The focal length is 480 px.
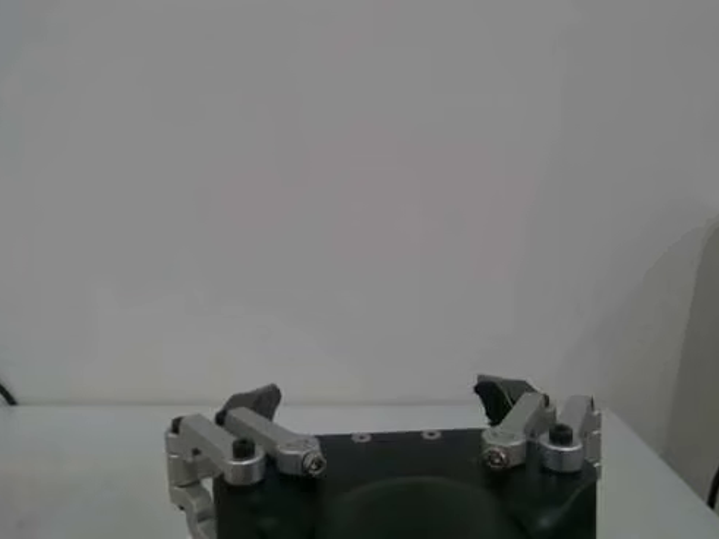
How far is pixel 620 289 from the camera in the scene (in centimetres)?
53.9

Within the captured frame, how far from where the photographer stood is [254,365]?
58.1 centimetres

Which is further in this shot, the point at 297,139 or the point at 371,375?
the point at 371,375

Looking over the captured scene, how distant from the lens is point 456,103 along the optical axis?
506mm

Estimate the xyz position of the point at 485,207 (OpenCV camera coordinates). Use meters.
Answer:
(0.137, -0.067, 0.527)

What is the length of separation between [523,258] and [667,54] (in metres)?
0.245

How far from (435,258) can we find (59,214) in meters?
0.435

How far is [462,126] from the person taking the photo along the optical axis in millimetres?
511

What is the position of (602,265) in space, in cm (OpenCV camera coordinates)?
(26.9, -0.4, 53.5)

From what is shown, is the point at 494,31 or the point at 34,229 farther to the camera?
the point at 34,229

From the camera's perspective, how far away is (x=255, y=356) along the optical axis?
57.9 centimetres

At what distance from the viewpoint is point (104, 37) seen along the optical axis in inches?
20.03

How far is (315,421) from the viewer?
0.542 m

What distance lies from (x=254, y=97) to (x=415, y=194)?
7.88 inches

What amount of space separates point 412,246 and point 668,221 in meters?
0.277

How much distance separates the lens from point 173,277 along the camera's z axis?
561mm

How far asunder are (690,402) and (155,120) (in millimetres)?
677

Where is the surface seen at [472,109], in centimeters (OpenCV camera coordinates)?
(11.7, -16.7, 50.6)

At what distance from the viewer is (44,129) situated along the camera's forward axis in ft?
1.745

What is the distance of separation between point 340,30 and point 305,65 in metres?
0.050

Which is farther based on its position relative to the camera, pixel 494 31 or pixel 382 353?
pixel 382 353
